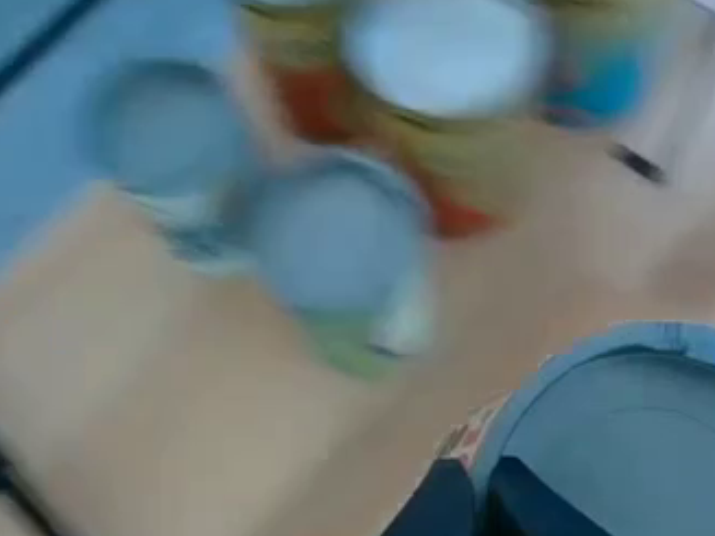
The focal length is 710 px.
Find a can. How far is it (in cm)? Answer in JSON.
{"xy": [444, 33], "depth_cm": 26.0}
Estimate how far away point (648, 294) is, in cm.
48.2
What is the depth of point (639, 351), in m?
0.112
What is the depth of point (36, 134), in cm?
153.8
